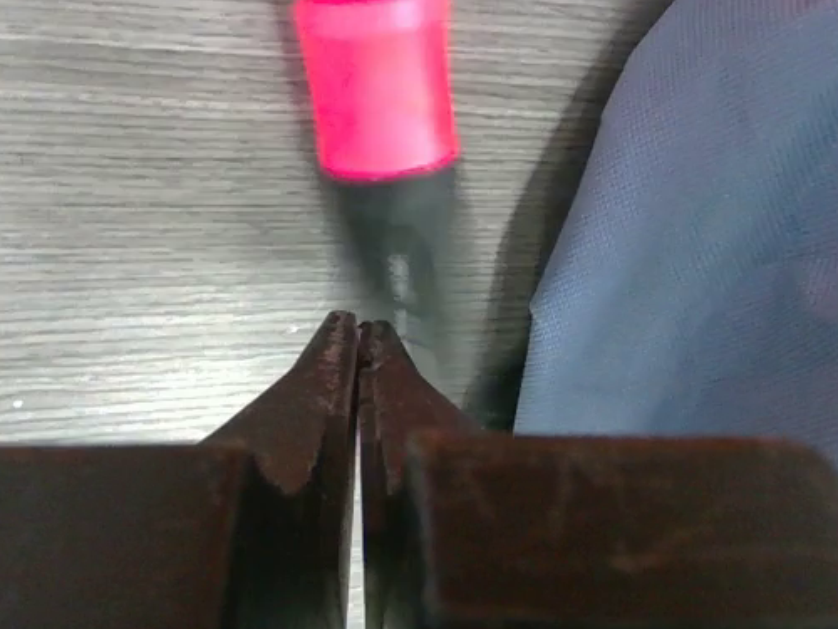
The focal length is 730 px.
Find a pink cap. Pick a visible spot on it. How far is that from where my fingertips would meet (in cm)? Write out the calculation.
Where the fingertips would meet: pixel (354, 333), depth ≈ 14.9 cm
Pink cap: pixel (369, 22), depth ≈ 12.1 cm
Ahead = object depth - fingertip depth = 12.1 - 14.9 = -2.8 cm
Right of the fingertips ≈ 0.3 cm
Down from the fingertips ≈ -5.5 cm
Total distance = sqrt(ahead^2 + right^2 + down^2) = sqrt((-2.8)^2 + 0.3^2 + (-5.5)^2) = 6.2 cm
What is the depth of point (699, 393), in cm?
14.3
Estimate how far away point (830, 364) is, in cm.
11.7
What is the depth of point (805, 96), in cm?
12.1
